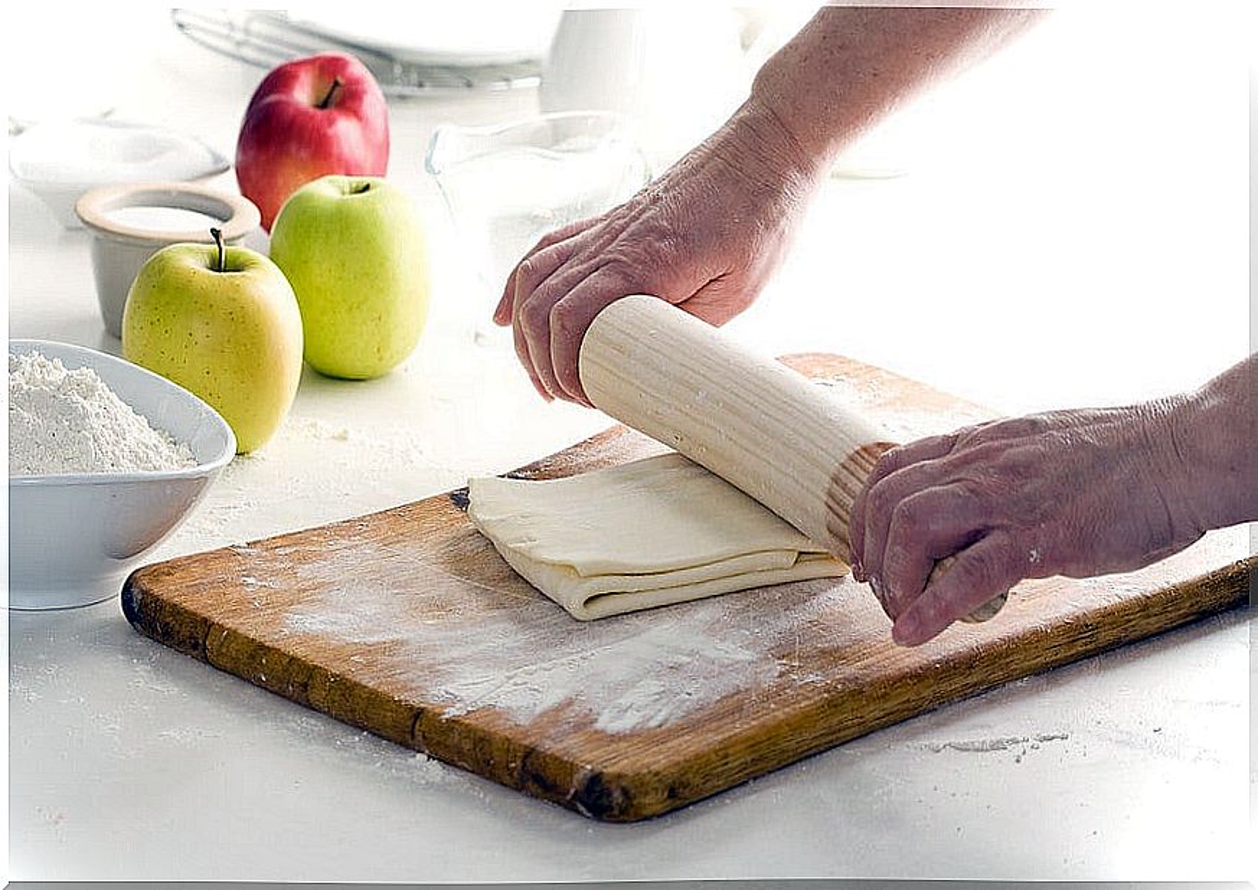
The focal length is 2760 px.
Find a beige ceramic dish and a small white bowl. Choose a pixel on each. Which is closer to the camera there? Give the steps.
Beige ceramic dish: pixel (150, 239), depth ~ 145.4 cm
Small white bowl: pixel (107, 504), depth ~ 116.8 cm
Comparison: 116.8 < 145.4
Closer: small white bowl
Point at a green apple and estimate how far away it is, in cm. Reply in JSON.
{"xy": [218, 331], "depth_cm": 131.8}
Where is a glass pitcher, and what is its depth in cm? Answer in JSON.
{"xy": [528, 187], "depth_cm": 154.8}
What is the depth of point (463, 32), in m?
1.993
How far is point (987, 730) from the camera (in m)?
1.129
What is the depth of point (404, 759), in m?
1.103
